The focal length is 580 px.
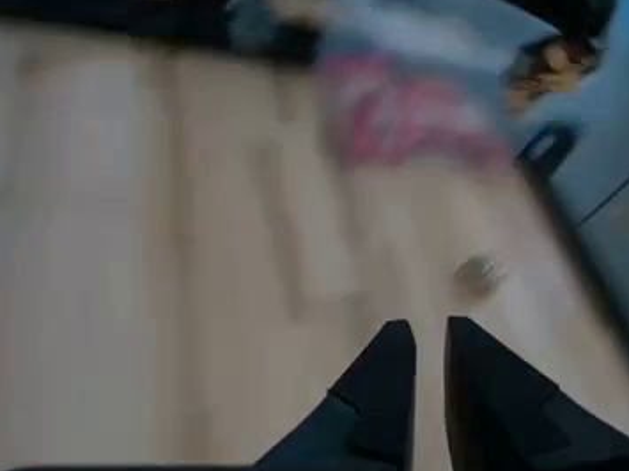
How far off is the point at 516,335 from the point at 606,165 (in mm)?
2255

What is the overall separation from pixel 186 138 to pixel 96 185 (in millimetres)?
98

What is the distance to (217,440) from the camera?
363 mm

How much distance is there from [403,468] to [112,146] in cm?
48.1

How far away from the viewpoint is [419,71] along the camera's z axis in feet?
1.96

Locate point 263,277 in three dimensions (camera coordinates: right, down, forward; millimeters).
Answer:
(-39, 33, 454)

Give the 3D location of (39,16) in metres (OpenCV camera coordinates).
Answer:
(-0.261, -0.209, 0.570)

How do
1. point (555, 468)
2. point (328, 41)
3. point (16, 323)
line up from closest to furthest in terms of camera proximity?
1. point (555, 468)
2. point (16, 323)
3. point (328, 41)

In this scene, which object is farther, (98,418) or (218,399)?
(218,399)

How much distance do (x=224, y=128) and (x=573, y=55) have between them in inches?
16.19

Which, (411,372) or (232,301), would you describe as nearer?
(411,372)

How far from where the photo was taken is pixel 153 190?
48.0 cm

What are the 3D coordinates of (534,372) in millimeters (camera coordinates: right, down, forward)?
(30, 19, 77)

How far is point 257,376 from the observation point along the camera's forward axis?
15.68 inches

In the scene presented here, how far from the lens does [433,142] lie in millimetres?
603

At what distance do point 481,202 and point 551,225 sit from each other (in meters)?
0.09

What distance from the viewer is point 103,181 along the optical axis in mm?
471

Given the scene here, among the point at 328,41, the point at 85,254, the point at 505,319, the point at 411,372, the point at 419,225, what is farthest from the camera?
the point at 328,41

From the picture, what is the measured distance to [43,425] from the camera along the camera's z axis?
341 millimetres

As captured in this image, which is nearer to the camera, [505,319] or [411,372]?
[411,372]

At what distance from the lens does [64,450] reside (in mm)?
335

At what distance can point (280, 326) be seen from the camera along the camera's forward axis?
429mm

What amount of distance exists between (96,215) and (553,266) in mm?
427
